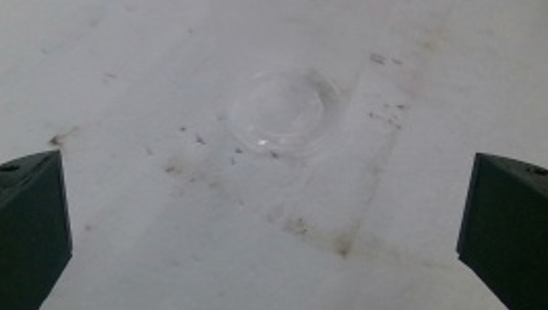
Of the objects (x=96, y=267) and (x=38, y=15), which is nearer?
(x=96, y=267)

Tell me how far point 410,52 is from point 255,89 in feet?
0.255

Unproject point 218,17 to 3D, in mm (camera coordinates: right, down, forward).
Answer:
(-29, -70, 228)

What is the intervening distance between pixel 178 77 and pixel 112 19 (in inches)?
2.22

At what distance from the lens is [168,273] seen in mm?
145

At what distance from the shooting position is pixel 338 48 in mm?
218

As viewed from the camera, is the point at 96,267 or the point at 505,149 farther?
the point at 505,149

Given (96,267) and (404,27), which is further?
(404,27)

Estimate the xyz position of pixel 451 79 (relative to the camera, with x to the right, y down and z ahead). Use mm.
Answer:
(78, -34, 211)

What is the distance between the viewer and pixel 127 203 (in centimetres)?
15.9

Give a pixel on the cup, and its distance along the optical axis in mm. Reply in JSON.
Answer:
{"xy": [292, 34], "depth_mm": 223}

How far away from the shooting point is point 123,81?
196 mm

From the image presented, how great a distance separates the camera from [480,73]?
0.215 metres

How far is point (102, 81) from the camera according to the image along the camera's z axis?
19.5 centimetres

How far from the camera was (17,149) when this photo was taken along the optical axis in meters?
0.169

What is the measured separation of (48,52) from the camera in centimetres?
20.5

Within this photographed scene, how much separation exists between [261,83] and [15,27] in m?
0.129
